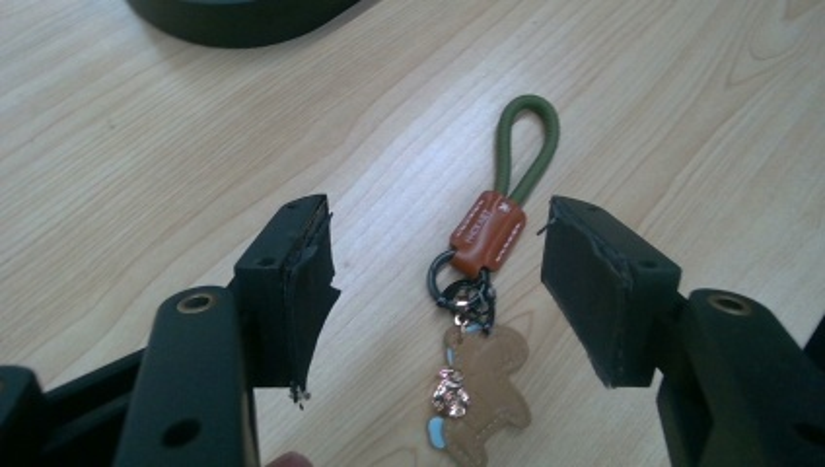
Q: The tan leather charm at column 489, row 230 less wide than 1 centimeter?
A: Nope
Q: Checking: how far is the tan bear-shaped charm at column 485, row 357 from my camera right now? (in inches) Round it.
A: 7 inches
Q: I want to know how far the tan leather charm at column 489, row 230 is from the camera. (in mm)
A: 191 millimeters
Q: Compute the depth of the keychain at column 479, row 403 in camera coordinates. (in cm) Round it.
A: 17 centimeters
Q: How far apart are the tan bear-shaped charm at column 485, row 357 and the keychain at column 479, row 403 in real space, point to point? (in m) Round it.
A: 0.02 meters
